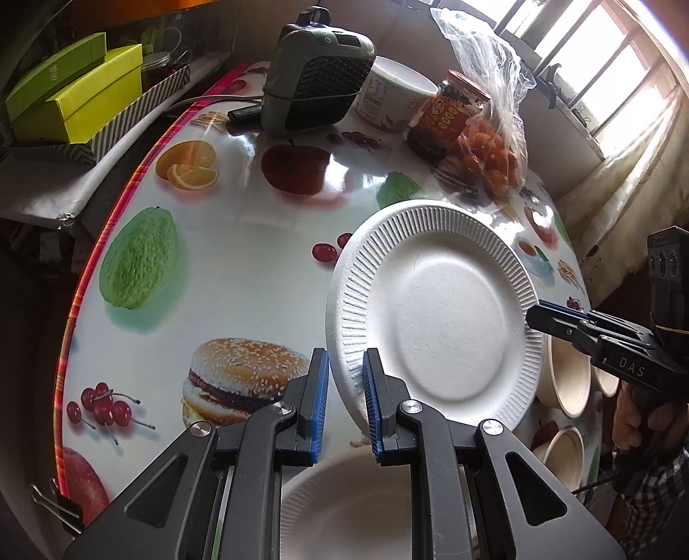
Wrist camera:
Prompt: From the camera's viewpoint, is the spot at pixel column 558, row 301 closer in than the spot at pixel column 550, row 193?
Response: yep

Prompt: Compute the depth of the spot at pixel column 436, row 491 in camera coordinates.
Response: roughly 4.4cm

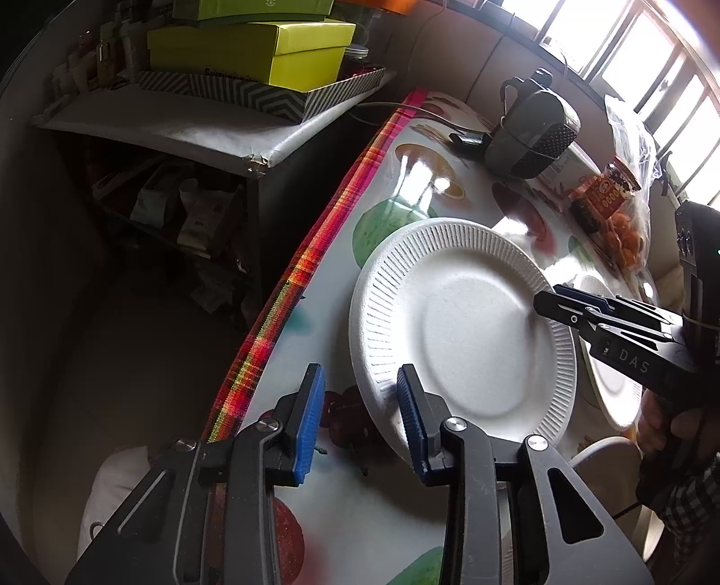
Prompt: From the camera's viewpoint, is the spot at pixel column 591, row 245 closer in than the spot at pixel column 431, row 346?
Response: nope

Prompt: Compute the depth of the spot at pixel column 362, row 502 in camera coordinates.
Response: roughly 10.7cm

